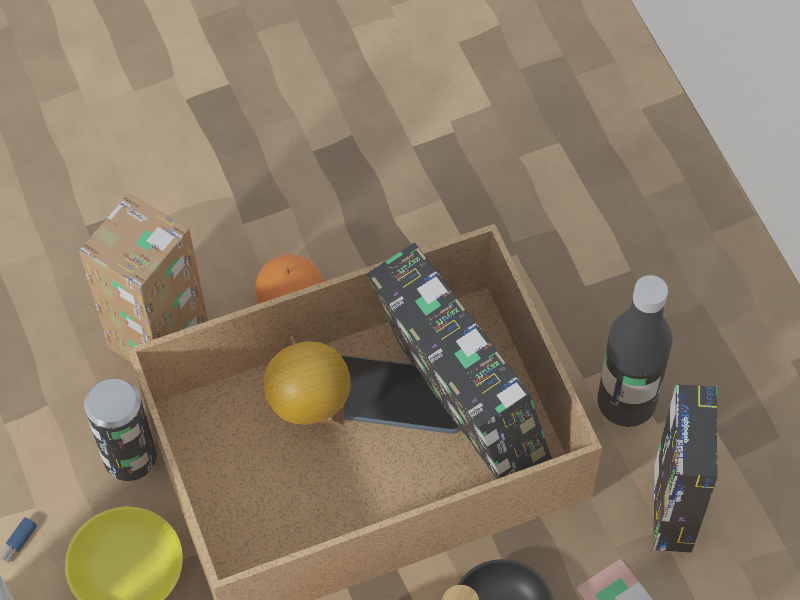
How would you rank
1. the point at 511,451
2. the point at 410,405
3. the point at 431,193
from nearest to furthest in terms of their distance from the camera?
the point at 511,451, the point at 410,405, the point at 431,193

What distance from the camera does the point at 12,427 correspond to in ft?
6.415

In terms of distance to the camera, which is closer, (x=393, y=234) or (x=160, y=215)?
(x=160, y=215)

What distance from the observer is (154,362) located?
6.207ft

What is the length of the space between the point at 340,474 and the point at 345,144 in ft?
1.279

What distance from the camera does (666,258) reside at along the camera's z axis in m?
2.042

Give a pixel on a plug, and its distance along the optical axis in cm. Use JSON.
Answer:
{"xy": [17, 539], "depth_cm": 188.3}

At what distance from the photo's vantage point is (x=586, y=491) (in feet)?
6.211

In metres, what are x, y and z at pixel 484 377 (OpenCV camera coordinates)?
(0.077, 0.071, 1.778)

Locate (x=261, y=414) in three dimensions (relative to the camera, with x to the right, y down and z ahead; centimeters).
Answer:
(-13.9, 11.5, 195.7)

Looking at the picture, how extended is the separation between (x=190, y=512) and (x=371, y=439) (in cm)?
23.6

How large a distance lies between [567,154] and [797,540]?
49.0 cm

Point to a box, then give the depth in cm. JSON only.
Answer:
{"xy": [685, 468], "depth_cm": 172.8}

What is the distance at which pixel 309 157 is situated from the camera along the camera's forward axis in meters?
2.106

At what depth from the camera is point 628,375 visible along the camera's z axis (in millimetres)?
1852

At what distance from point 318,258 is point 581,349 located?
29.2 cm

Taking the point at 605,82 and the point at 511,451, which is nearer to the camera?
the point at 511,451

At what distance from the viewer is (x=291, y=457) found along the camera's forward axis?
1934 mm

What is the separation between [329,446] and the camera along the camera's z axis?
76.35 inches
